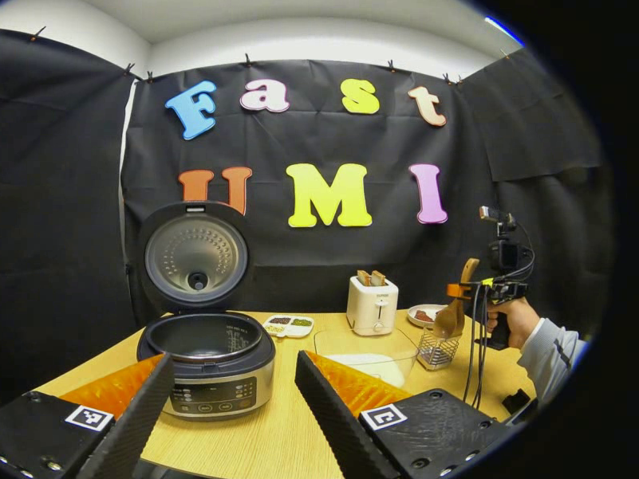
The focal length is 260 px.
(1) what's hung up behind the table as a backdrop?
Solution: black cloth with colorful letters
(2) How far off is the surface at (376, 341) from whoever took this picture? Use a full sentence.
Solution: From the lens, the surface at (376, 341) is about 24.9 inches away.
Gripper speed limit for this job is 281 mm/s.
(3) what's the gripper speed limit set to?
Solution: 281 mm/s
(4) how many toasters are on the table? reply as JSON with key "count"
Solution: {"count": 1}
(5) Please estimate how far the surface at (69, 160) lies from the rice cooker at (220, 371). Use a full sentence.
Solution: In the real scene, the surface at (69, 160) and the rice cooker at (220, 371) are separated by 39.0 inches, point to point.
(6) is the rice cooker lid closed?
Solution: no, it's open
